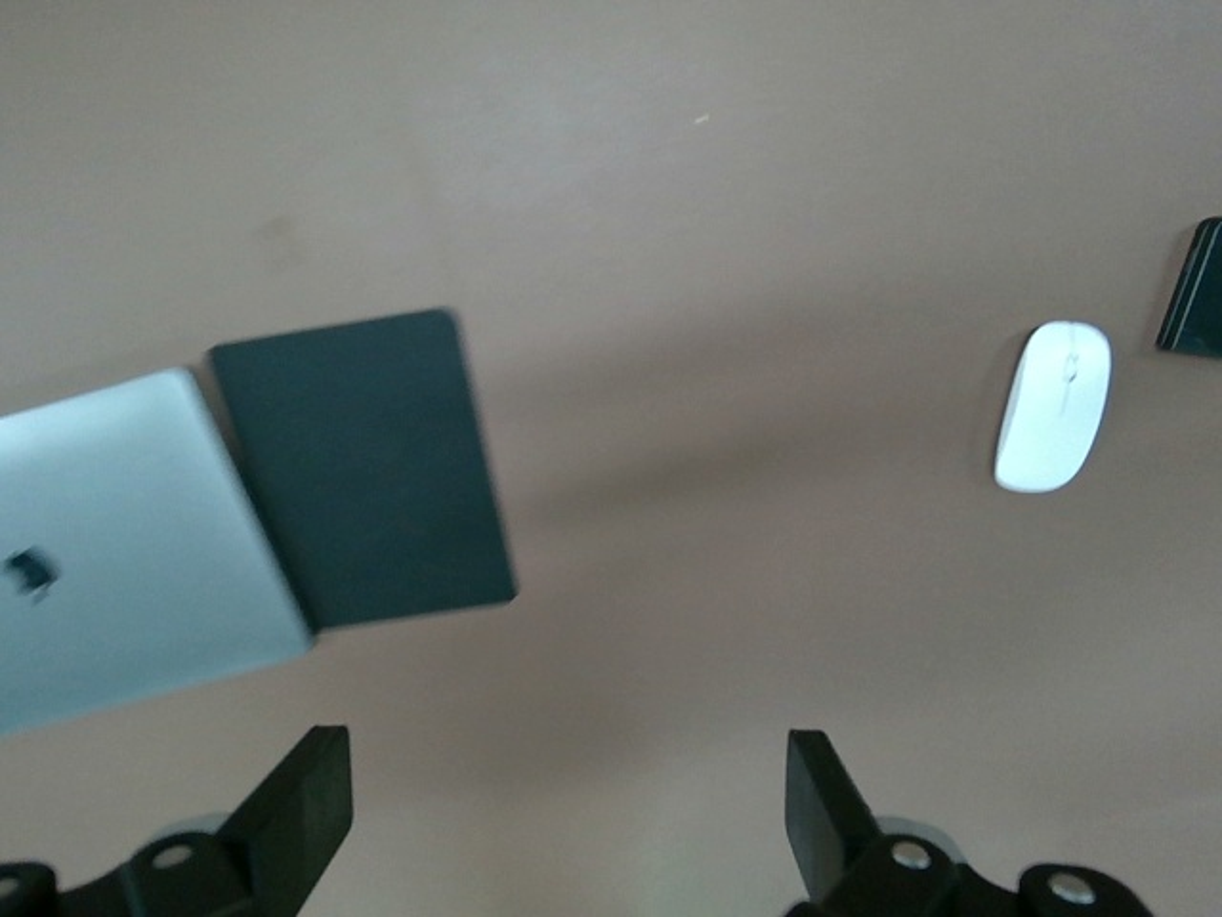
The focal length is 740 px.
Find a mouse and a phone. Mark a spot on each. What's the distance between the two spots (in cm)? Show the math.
Mouse: at (1053, 405), depth ~ 47.4 cm
Phone: at (1194, 287), depth ~ 46.1 cm
Gap in the image plane ~ 10.9 cm
Depth gap = 47.4 - 46.1 = 1.3 cm
Distance = sqrt(gap in the image plane**2 + depth gap**2) = sqrt(10.9**2 + 1.3**2) = 11.0 cm
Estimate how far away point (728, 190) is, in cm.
44.3
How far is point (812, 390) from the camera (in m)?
0.48
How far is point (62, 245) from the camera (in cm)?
44.0
